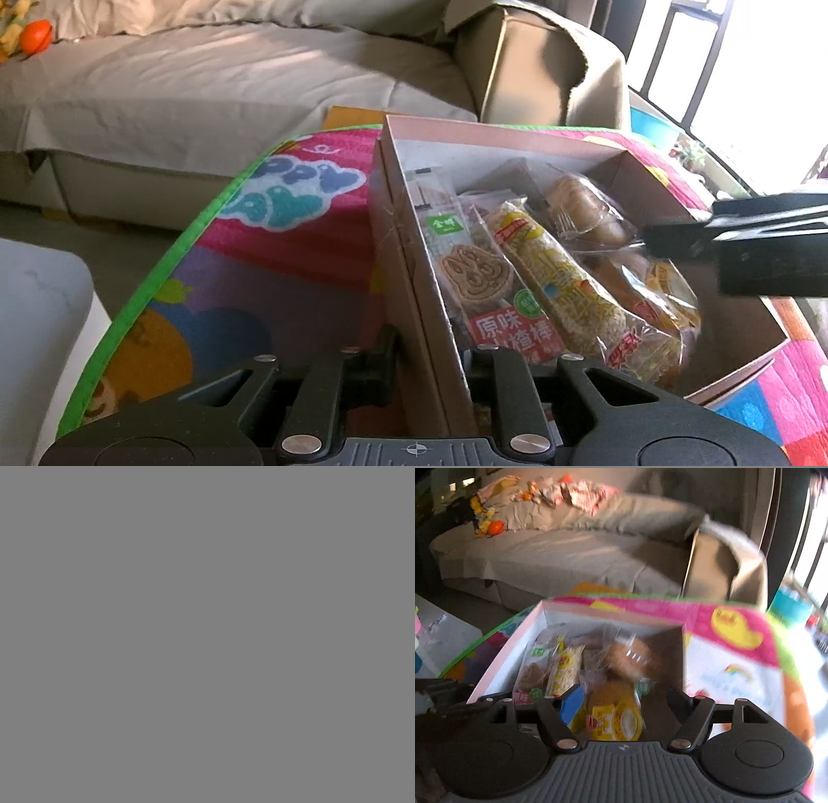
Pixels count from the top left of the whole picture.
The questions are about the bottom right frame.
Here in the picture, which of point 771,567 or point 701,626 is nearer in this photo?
point 701,626

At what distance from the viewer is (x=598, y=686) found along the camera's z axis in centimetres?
18.8

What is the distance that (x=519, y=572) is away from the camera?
0.796 meters

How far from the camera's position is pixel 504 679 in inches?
7.01

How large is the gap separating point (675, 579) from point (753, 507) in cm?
60.7

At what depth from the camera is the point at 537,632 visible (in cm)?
23.8

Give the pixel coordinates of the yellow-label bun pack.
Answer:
(616, 718)

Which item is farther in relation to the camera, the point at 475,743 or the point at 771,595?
the point at 771,595

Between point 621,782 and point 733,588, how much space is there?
2.112 ft

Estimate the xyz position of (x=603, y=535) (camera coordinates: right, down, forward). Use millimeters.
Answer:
(-122, -617, 973)

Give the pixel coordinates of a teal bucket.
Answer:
(789, 604)

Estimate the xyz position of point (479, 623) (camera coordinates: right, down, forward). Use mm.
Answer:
(-922, -127, 964)

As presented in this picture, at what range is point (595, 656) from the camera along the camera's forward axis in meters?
0.211

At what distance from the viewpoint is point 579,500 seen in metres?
1.002

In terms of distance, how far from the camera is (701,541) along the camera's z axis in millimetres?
490

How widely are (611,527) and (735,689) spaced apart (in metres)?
1.197

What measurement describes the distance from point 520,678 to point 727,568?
0.602m

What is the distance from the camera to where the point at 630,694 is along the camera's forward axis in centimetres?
18.1

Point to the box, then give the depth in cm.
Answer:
(596, 610), 24.8 cm

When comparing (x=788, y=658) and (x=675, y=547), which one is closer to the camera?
(x=788, y=658)
